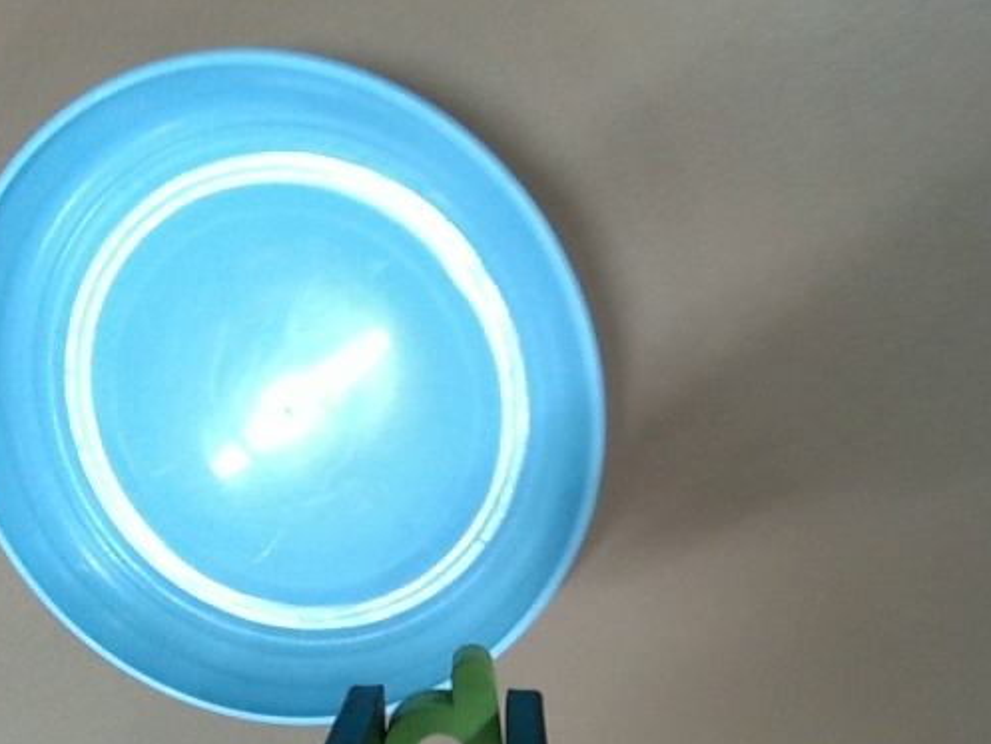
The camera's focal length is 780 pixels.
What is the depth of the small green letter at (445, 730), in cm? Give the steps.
Actual span ≈ 2.2 cm
Endpoints: (388, 736), (499, 726)
Apparent span = √((499 - 388)² + (736 - 726)²) = 111 px
Depth = focal length · actual span / apparent span = 780 · 2.2 / 111 = 15.5 cm
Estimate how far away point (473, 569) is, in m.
0.24
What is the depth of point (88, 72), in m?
0.23
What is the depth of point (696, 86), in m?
0.21
